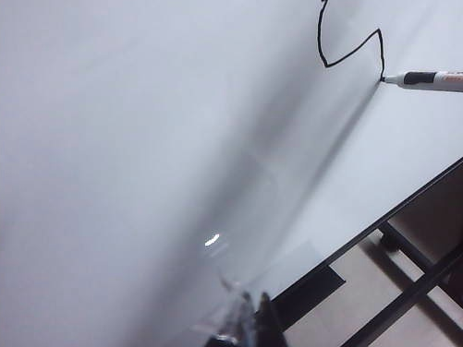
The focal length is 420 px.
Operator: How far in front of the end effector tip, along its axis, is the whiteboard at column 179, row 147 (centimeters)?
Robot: Approx. 18.0 cm.
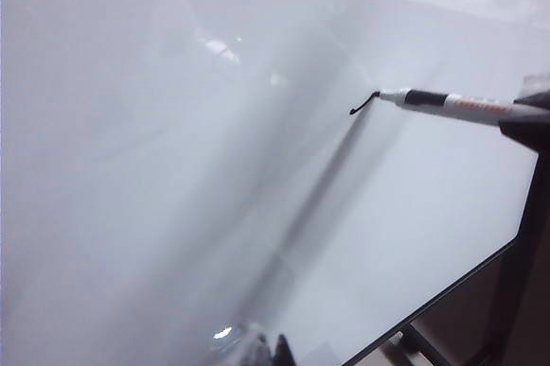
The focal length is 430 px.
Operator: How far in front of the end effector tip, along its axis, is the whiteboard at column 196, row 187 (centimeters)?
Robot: Approx. 16.6 cm.
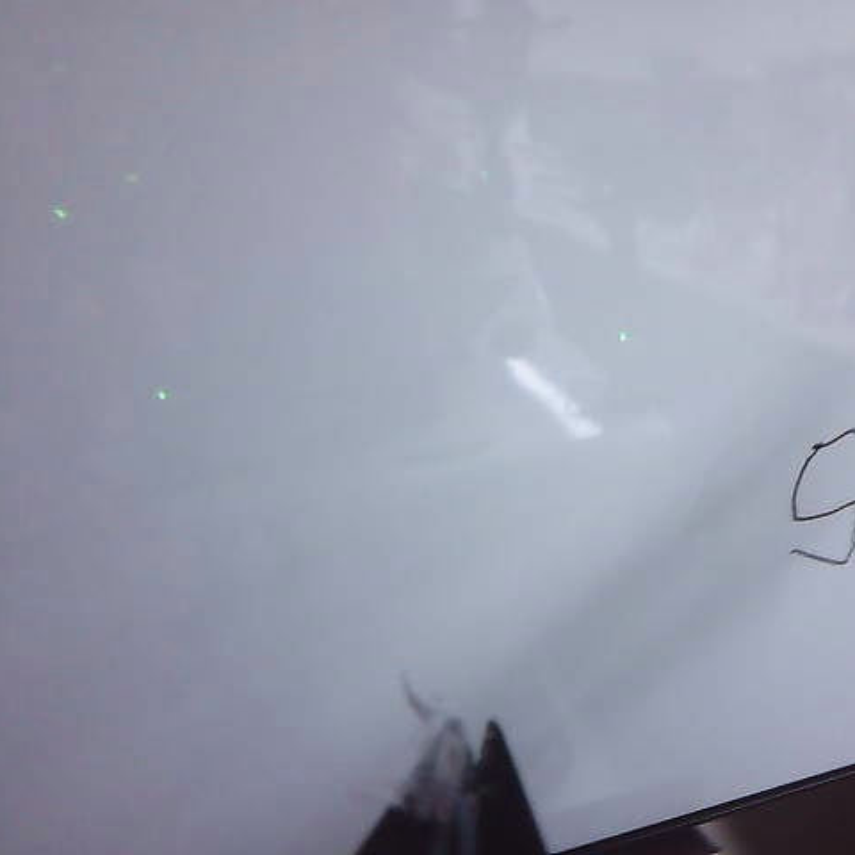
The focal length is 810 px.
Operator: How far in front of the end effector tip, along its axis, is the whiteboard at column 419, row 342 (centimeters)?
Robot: Approx. 31.2 cm.
